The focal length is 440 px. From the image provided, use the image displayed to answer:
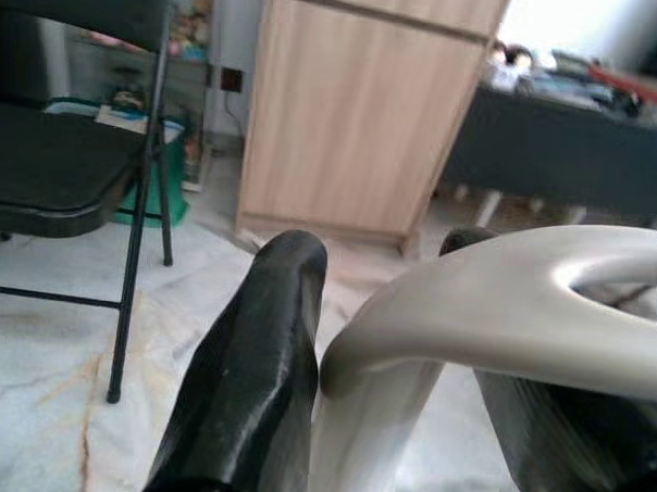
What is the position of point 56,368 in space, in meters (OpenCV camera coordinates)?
(-0.518, 0.233, 0.833)

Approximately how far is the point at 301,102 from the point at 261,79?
11.2cm

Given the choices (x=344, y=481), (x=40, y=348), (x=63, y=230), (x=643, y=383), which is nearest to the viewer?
(x=643, y=383)

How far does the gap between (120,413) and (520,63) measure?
151.7cm

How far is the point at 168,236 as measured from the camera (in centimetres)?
105.3

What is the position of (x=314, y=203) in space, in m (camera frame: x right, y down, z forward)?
(-0.038, -0.122, 1.256)

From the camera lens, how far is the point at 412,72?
110.3cm

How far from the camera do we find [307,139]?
45.39 inches

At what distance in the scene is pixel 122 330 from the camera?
0.78 metres

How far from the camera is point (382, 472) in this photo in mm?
111

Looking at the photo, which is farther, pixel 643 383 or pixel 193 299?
pixel 193 299

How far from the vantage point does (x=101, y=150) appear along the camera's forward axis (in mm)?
772

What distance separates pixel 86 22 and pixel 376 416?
91.4 cm

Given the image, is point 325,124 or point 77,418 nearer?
point 77,418

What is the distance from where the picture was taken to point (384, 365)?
0.07m

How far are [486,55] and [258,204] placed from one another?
71.2 centimetres

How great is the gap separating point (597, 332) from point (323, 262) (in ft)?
0.21

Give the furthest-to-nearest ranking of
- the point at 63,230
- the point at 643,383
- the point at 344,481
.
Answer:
the point at 63,230 > the point at 344,481 > the point at 643,383

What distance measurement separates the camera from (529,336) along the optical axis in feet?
0.23

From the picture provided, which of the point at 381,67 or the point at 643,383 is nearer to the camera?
the point at 643,383

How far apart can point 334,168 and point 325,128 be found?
117 mm

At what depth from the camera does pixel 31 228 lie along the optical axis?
1.982 ft

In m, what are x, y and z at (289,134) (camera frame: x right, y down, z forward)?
(-0.100, -0.292, 1.139)
